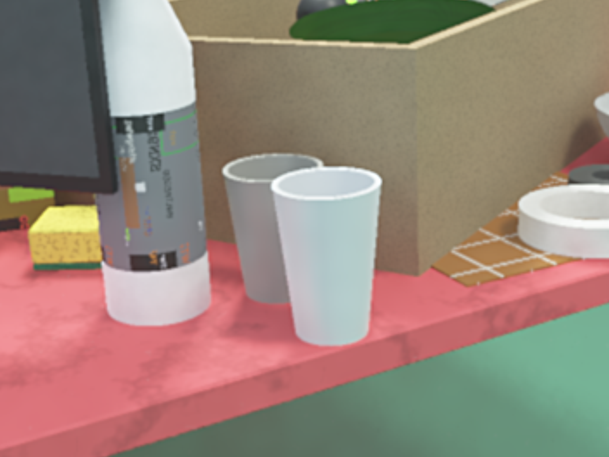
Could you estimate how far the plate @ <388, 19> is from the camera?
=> 102.4 centimeters
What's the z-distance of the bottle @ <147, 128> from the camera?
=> 67.9 centimeters
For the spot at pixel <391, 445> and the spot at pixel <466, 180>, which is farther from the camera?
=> the spot at pixel <391, 445>
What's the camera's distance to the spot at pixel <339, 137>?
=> 78.8 centimeters
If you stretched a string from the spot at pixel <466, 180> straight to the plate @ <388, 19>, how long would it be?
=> 25.1 centimeters
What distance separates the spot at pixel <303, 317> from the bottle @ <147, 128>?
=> 16.0 centimeters
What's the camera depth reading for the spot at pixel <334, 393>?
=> 213.1 centimeters
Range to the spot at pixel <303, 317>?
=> 68.4 centimeters
